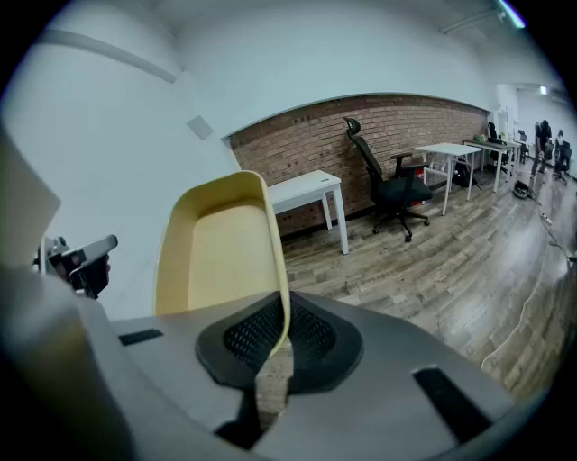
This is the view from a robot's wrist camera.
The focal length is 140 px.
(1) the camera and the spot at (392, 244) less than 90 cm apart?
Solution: no
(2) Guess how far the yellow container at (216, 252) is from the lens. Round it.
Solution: 15 cm
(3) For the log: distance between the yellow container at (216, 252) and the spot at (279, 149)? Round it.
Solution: 145 cm
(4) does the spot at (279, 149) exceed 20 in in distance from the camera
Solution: yes
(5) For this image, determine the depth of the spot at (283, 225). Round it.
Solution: 175 cm
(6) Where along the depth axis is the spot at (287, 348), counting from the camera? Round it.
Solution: 80 cm
